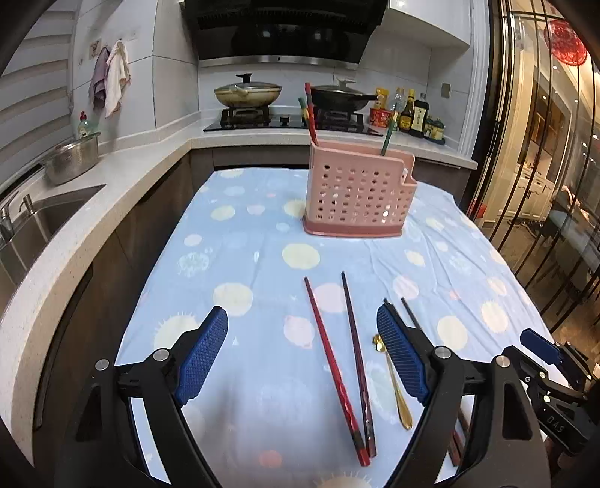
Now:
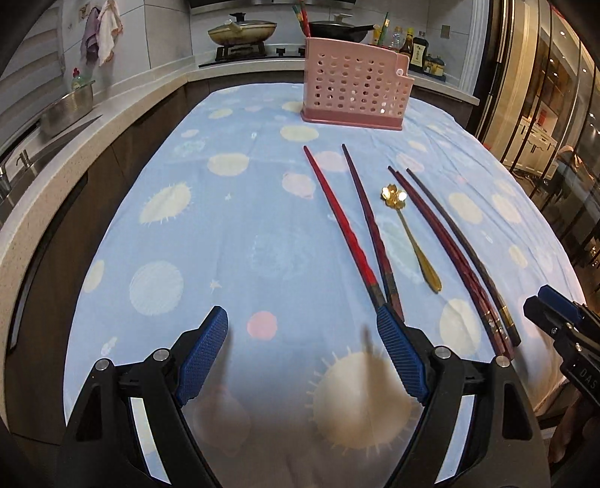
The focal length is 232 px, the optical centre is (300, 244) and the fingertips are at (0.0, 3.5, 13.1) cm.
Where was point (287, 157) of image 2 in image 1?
[289, 293]
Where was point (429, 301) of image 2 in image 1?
[400, 437]
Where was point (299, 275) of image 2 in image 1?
[299, 423]
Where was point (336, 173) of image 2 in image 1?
[334, 314]
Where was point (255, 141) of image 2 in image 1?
[257, 267]
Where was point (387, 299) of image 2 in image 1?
[365, 442]
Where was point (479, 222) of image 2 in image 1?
[463, 346]
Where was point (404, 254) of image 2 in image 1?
[385, 399]
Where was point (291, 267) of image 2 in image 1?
[292, 417]
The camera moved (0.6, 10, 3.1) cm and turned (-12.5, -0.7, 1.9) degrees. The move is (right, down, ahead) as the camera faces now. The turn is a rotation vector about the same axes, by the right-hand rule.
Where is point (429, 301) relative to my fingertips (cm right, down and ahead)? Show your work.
Same point in image 1: (400, 437)
Lens distortion: too large to triangulate
Estimated depth ≈ 14.9 cm
Right of the camera ≈ 9.6 cm
Down from the camera ≈ 4.3 cm
Offset = (right, down, depth) - fingertips = (9.6, 4.3, 14.9) - (0.0, 3.5, 13.1) = (9.6, 0.8, 1.8) cm
Between the fingers? no
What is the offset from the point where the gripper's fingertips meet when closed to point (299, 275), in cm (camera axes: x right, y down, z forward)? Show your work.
Same point in image 1: (299, 423)
Lens distortion: too large to triangulate
Estimated depth ≈ 16.1 cm
Right of the camera = (x - centre x) * depth / focal length = (299 - 300) * 16.1 / 232 = -0.1 cm
Down from the camera = (y - centre y) * depth / focal length = (275 - 244) * 16.1 / 232 = 2.2 cm
Offset = (right, down, depth) - fingertips = (-0.1, 2.2, 16.1) - (0.0, 3.5, 13.1) = (-0.1, -1.3, 3.0) cm
Between the fingers? no
